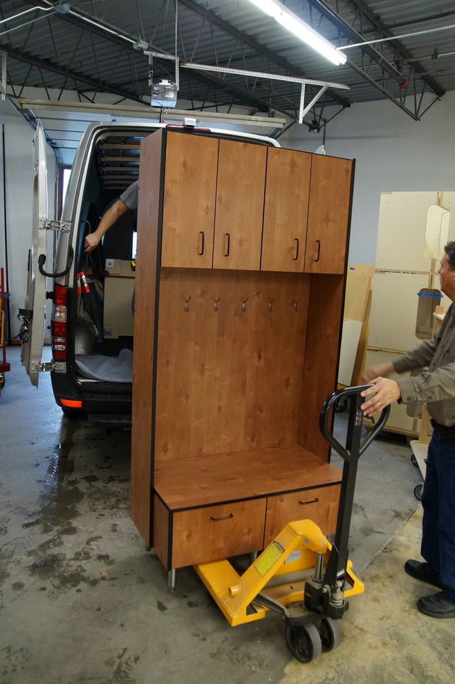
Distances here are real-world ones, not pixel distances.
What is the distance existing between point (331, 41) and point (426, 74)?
168 cm

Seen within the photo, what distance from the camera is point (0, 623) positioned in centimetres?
216

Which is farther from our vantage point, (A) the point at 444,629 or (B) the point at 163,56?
(B) the point at 163,56

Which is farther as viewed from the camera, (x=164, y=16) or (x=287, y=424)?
(x=164, y=16)

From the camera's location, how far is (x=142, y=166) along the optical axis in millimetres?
2574

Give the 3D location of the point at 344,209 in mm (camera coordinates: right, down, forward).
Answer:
(655, -749, 2828)

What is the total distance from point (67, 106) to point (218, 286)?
6.18 ft

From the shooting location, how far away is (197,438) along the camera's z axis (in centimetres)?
302

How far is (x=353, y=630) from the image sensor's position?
89.3 inches

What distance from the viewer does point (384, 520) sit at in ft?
10.8

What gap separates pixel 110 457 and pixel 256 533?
182 centimetres

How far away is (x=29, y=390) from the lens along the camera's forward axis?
575cm

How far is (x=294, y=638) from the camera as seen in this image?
82.6 inches

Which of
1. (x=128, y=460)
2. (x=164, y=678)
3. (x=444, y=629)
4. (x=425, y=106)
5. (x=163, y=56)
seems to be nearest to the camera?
(x=164, y=678)

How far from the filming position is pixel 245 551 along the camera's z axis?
2.56 m

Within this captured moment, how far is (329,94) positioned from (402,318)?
5346mm

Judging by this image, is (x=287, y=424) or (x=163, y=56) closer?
(x=287, y=424)

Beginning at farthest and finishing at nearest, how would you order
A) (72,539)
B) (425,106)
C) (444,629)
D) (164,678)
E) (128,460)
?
(425,106), (128,460), (72,539), (444,629), (164,678)

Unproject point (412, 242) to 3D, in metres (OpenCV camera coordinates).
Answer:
(1.72, -0.93, 4.68)

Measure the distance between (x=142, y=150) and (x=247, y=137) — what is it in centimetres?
128

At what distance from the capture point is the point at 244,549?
2.55m

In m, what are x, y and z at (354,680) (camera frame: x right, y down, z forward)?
(0.50, 1.34, 1.98)

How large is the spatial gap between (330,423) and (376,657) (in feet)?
3.70
